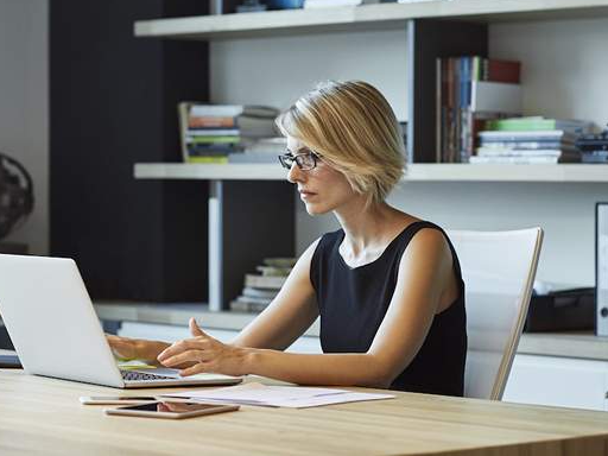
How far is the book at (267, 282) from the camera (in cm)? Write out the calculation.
Opposite edges: (244, 280), (283, 283)
Physical span across the view ≈ 11.3 cm
Span in the image = √((283 − 244)² + (283 − 280)²) = 39 px
Focal length ≈ 1520 px
Distance from the camera = focal length × physical span ÷ span in the image = 1520 × 11.3 ÷ 39 = 440.4 cm
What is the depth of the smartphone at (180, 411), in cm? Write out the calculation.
Opposite edges: (105, 410), (238, 410)
Physical span across the view ≈ 19.2 cm
Span in the image = 238 − 105 = 133 px
Distance from the camera = focal length × physical span ÷ span in the image = 1520 × 19.2 ÷ 133 = 219.4 cm
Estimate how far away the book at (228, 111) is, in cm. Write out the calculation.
Opposite edges: (188, 109), (280, 111)
Physical span across the view ≈ 27.6 cm
Span in the image = √((280 − 188)² + (111 − 109)²) = 92 px
Distance from the camera = focal length × physical span ÷ span in the image = 1520 × 27.6 ÷ 92 = 456.0 cm
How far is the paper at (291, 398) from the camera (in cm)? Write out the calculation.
Opposite edges: (163, 396), (393, 395)
Physical span across the view ≈ 35.7 cm
Span in the image = √((393 − 163)² + (396 − 395)²) = 230 px
Distance from the camera = focal length × physical span ÷ span in the image = 1520 × 35.7 ÷ 230 = 235.9 cm
